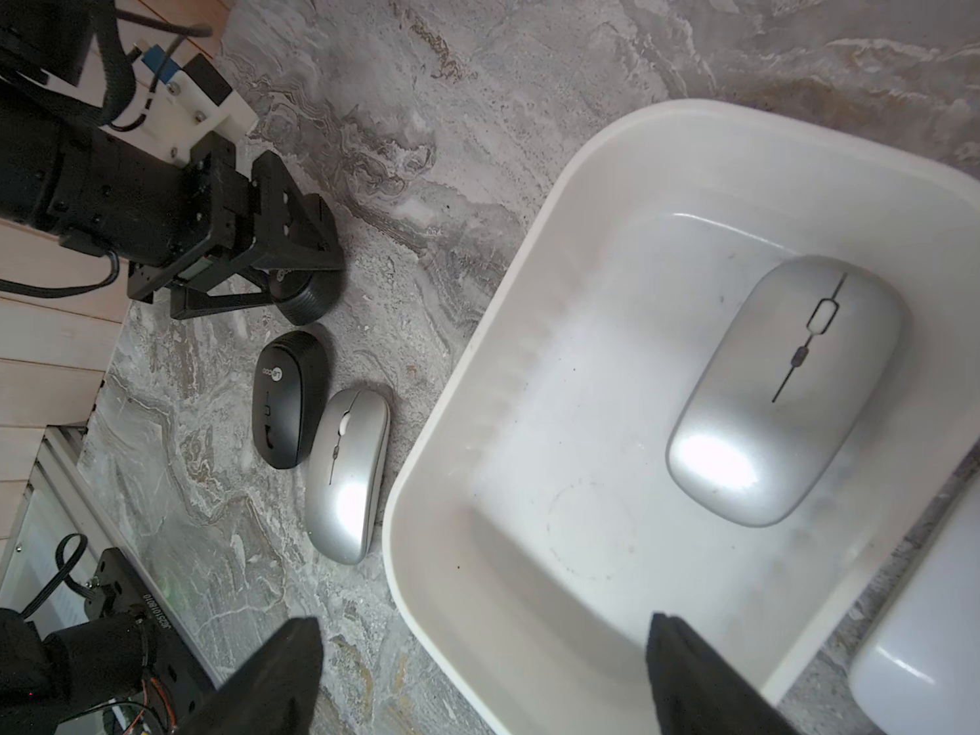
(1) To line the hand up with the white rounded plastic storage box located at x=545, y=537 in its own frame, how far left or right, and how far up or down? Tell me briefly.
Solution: Move the gripper 31 mm right and 91 mm down.
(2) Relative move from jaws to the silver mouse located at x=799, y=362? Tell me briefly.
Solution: Should be 129 mm right, 15 mm up and 107 mm forward.
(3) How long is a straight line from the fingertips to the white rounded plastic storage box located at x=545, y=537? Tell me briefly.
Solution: Something like 156 mm.
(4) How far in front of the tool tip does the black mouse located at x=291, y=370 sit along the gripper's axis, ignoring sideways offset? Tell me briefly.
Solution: I'd say 221 mm.
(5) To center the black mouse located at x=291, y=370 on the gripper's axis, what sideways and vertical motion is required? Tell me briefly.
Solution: Shift 141 mm left and 41 mm down.
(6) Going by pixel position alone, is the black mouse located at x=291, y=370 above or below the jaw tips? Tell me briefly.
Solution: The black mouse located at x=291, y=370 appears above the jaw tips in the picture.
